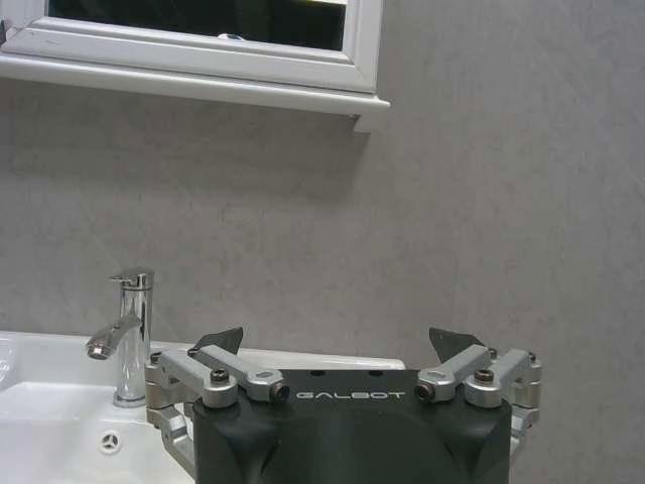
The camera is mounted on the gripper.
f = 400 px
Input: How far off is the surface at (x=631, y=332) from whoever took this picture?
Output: It's roughly 674 mm from the lens.
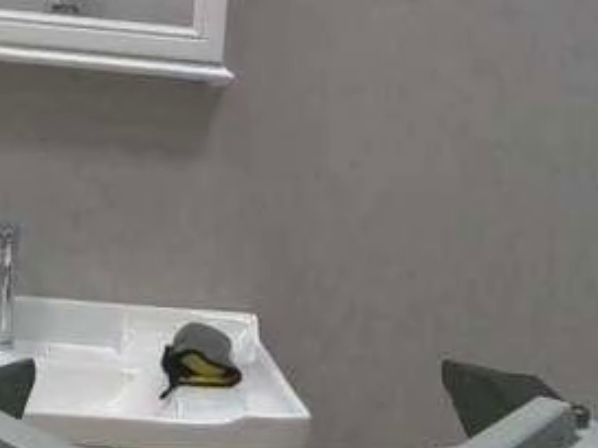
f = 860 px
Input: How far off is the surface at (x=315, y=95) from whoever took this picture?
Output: It's roughly 1417 mm from the lens.
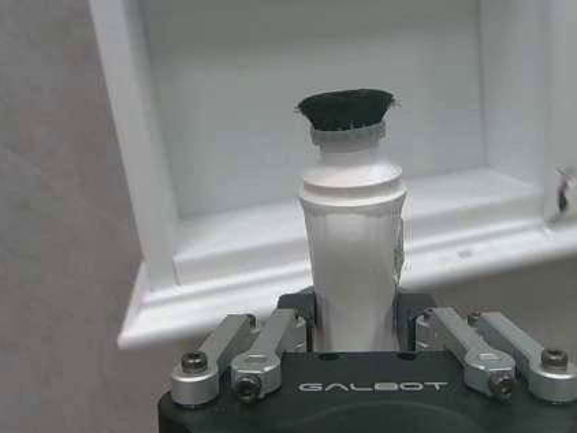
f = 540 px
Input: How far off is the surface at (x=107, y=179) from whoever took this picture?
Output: It's roughly 436 mm from the lens.
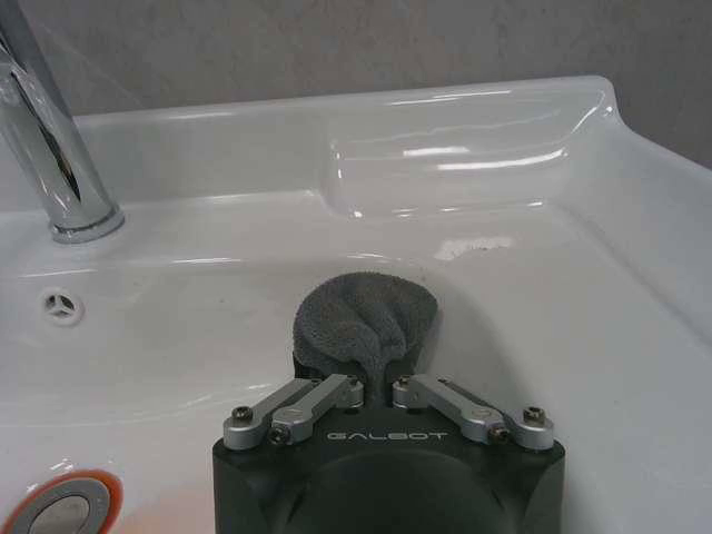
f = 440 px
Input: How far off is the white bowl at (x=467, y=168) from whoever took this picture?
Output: It's roughly 329 mm from the lens.
